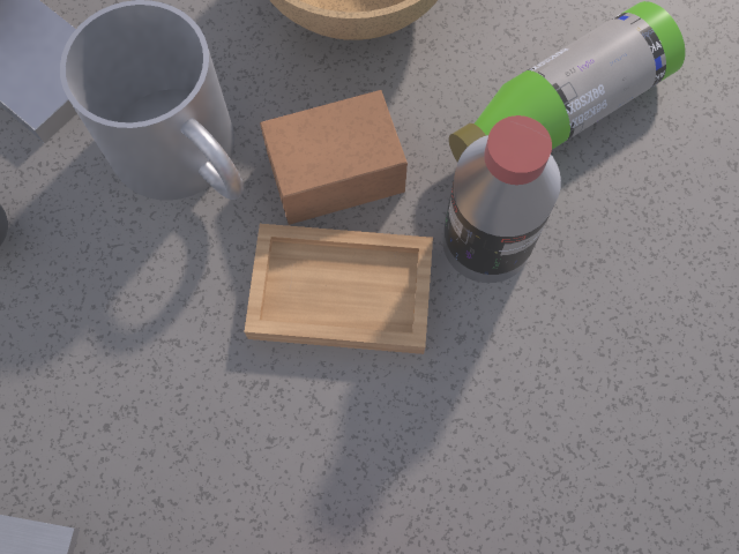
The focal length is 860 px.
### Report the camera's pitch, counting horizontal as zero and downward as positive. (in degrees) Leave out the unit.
71

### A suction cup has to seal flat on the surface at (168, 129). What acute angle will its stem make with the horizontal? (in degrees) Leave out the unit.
0

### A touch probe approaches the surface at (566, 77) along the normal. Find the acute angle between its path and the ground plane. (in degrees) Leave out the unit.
88

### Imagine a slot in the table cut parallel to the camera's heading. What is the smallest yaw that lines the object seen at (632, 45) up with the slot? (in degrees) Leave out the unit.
57

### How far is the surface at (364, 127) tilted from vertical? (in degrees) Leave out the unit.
90

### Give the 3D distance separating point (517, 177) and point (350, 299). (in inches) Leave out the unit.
5

